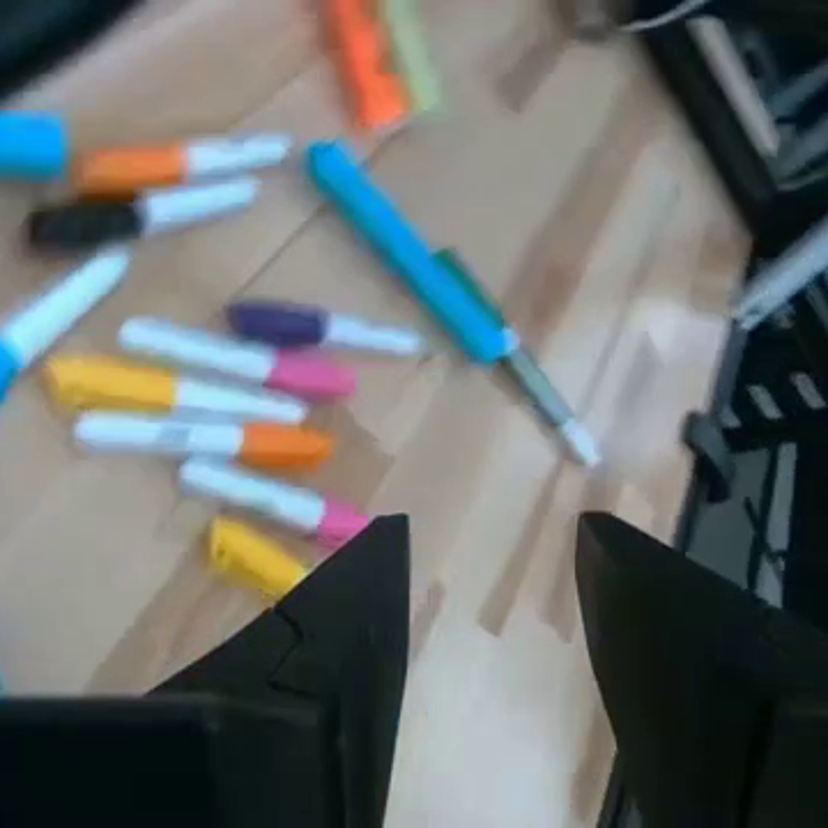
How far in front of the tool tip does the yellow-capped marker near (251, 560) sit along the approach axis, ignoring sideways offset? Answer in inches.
4.5in
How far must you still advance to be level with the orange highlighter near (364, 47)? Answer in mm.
269mm
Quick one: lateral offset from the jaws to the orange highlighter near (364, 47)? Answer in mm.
41mm left
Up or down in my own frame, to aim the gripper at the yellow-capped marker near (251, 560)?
Down
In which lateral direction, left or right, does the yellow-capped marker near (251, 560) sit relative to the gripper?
Left
